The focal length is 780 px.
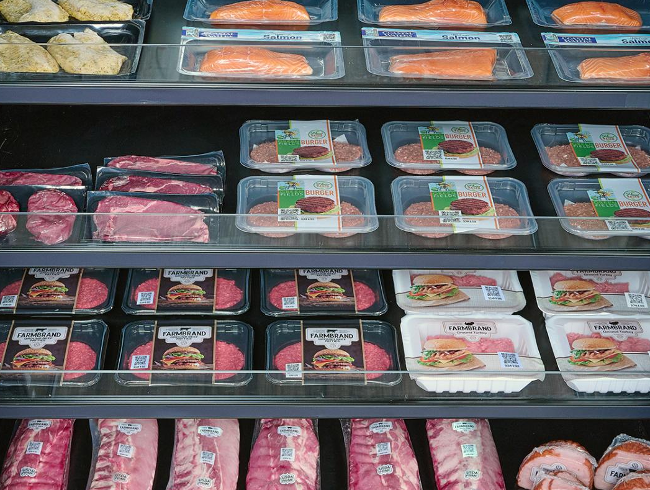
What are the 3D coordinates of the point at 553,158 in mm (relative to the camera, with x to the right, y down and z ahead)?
(735, -279, 2504)

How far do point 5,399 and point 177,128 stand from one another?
1012 millimetres

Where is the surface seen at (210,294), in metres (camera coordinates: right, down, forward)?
(-0.38, 0.16, 2.56)

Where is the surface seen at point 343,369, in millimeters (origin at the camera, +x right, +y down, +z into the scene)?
(56, 374, 2322)

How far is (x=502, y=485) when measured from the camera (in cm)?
244

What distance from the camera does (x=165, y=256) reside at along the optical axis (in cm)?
208

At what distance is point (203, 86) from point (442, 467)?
4.64ft

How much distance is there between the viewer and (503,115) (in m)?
2.71

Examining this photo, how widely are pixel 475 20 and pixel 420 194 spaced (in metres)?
0.53

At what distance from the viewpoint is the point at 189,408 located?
7.37 ft

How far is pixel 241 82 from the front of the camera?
6.32 ft

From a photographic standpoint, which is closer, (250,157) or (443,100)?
(443,100)

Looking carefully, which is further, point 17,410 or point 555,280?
point 555,280

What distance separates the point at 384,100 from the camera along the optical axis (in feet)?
6.39

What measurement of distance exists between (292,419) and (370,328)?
16.3 inches

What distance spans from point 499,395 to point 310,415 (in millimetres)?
567

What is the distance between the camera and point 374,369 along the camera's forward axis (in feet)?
7.78

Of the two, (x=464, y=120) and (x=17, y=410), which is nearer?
(x=17, y=410)

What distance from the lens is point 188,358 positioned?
2.40m

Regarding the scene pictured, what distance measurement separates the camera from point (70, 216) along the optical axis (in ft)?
6.82

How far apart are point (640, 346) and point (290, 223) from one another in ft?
3.91
